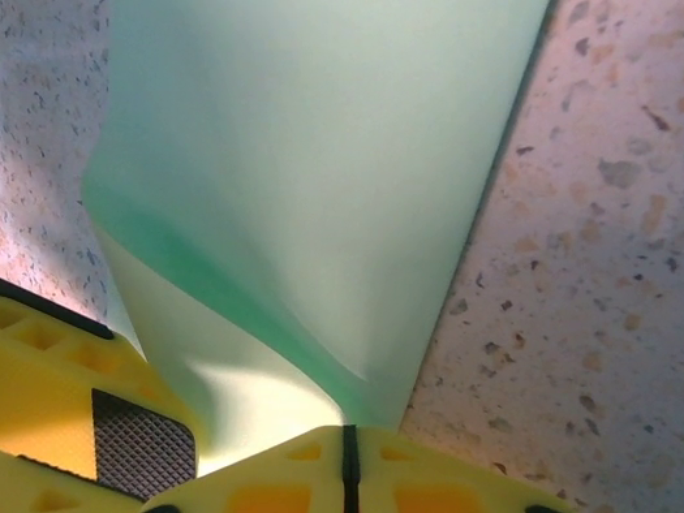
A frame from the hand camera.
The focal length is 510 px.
Query: Depth-wise, pixel (x=142, y=26) or pixel (x=497, y=245): which comes first? Format: JSON
Result: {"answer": "pixel (x=497, y=245)"}
Query: Depth-wise, pixel (x=485, y=61) or pixel (x=375, y=361): which comes first? Format: JSON
Result: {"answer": "pixel (x=485, y=61)"}
Query: Using depth, how far is pixel (x=403, y=350) from pixel (x=438, y=128) (m)? Format: JSON
Result: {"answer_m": 0.039}
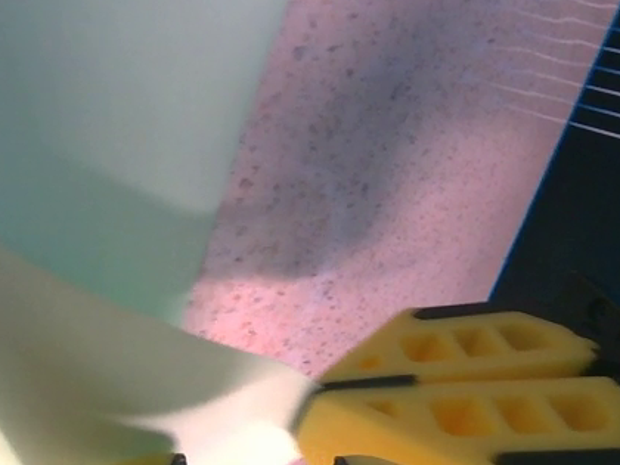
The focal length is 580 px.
Query: Depth-wise, pixel (x=95, y=205) or pixel (x=614, y=145): which comes first? Format: JSON
Result: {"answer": "pixel (x=95, y=205)"}
Query: Depth-wise, pixel (x=298, y=229) or pixel (x=325, y=11): which comes first? Format: JSON
Result: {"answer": "pixel (x=325, y=11)"}
Query: Using depth, how far is pixel (x=592, y=78) from pixel (x=298, y=229) (m)? Format: JSON
Result: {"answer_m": 0.492}
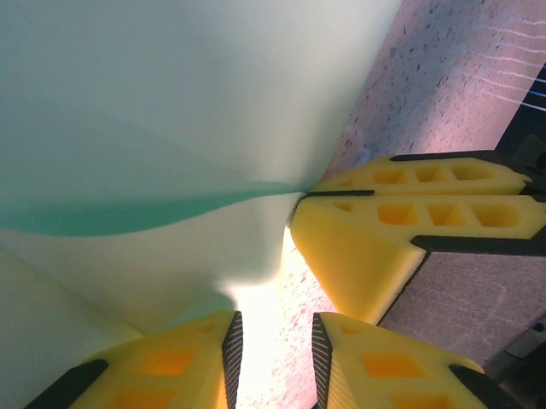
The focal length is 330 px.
Query: Depth-wise, pixel (x=306, y=365) or pixel (x=55, y=218): which comes first? Format: JSON
Result: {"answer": "pixel (x=55, y=218)"}
Query: Using depth, how far is pixel (x=16, y=76) from pixel (x=435, y=203) (m)? Format: JSON
Result: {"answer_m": 0.092}
